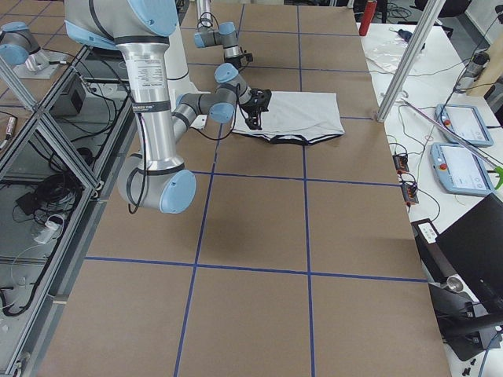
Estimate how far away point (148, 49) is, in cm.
61.9
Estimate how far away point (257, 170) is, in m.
1.267
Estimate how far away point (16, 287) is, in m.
1.694
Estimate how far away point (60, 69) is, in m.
1.718
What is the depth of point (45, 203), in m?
1.965
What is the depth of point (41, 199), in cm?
198.5
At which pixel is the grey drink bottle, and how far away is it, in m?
(480, 60), 1.583 m
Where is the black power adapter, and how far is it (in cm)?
(28, 203), 198.1 cm
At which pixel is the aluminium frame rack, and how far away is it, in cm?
(64, 153), 179.7 cm
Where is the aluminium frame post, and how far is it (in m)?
(434, 12), 1.012 m
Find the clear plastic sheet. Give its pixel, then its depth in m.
(388, 52), 1.973 m
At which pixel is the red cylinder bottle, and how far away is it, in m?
(368, 12), 1.991 m
